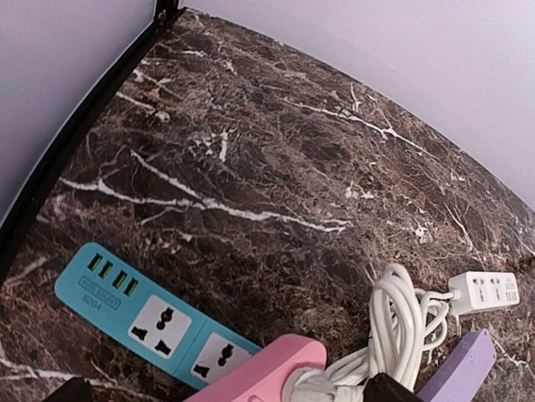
[request] Pulled directly away from the camera, would the blue power strip lead the way ahead of the white plug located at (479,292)?
[reply] No
[request] If the image were rotated 90 degrees clockwise, would the blue power strip be below or above the white plug?
[reply] Above
[request] A crop window starts centred on the image; to bring it closer to the blue power strip, should it slide right or left?
[reply] Left
[request] Where would the white plug land, bottom or top, once the image is given a quarter-turn clockwise?
[reply] Bottom
[request] To make the blue power strip as far from the camera as the white plug, which way would the blue power strip need to move, toward the camera or away from the camera?
[reply] Away from the camera
